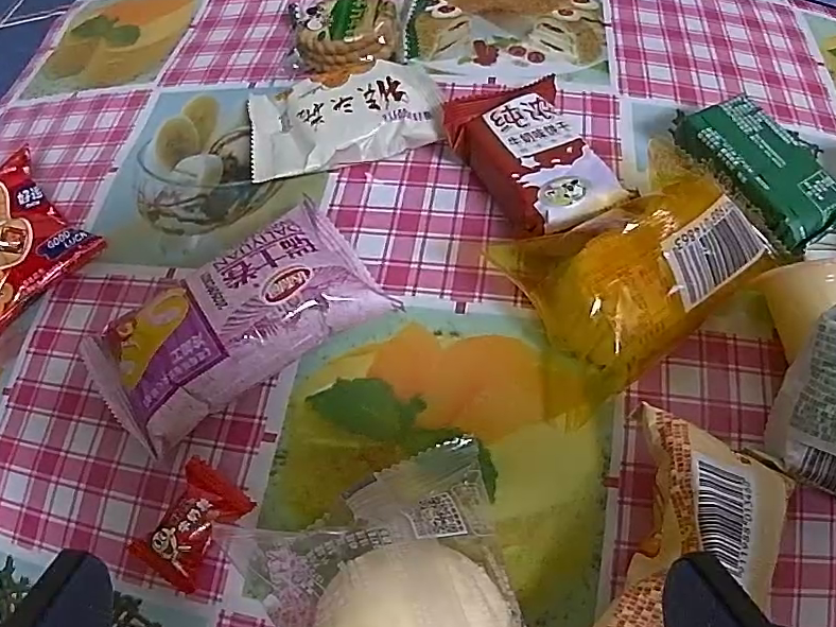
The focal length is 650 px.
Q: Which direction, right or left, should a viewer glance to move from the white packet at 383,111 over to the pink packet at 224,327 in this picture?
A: left
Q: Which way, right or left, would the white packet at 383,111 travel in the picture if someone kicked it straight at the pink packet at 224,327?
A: left
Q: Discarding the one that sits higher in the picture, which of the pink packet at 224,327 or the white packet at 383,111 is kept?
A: the pink packet
